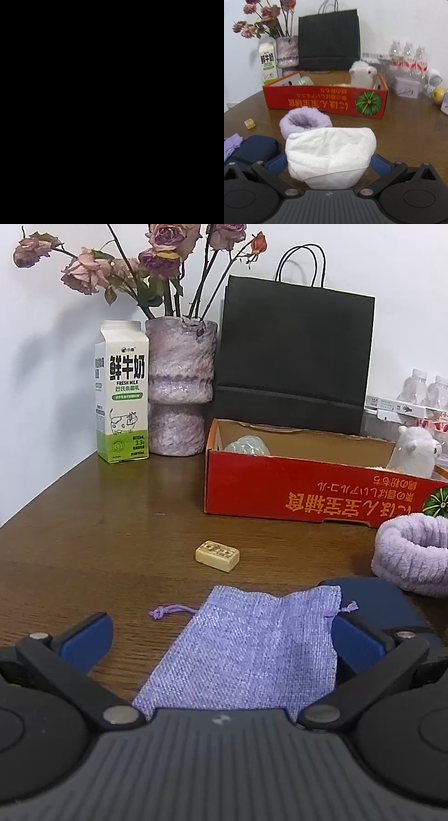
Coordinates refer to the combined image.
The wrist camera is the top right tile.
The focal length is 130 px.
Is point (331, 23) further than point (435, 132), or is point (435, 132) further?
point (331, 23)

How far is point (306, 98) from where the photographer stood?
0.30 meters

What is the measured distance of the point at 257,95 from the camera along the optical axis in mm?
488

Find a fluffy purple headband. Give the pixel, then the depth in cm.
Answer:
[305, 120], 18.2 cm

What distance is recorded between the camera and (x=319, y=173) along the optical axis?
0.362 ft

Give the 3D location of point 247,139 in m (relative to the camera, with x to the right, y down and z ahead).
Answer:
(-0.149, 0.044, 0.175)

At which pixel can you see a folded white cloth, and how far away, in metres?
(329, 151), 0.123 metres

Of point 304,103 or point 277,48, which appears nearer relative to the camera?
point 304,103

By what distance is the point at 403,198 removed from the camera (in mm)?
43

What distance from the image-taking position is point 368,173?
0.15m

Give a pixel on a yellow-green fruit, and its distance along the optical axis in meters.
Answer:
(438,93), 0.353 meters

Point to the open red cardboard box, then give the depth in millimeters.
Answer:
(326, 101), 292 millimeters

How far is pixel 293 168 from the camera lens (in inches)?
4.37

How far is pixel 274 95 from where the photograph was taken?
31.7 cm

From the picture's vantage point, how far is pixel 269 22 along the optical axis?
363mm

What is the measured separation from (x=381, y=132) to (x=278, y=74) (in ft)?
1.87

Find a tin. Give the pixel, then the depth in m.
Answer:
[405, 87], 0.417 m

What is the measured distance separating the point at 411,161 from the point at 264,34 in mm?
865

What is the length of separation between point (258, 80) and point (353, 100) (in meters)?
0.73

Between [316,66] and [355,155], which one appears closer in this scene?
[355,155]

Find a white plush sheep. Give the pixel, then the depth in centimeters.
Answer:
(362, 75), 28.2 centimeters

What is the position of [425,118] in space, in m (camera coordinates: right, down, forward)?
(0.246, 0.012, 0.288)

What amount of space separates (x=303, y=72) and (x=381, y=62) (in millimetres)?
309
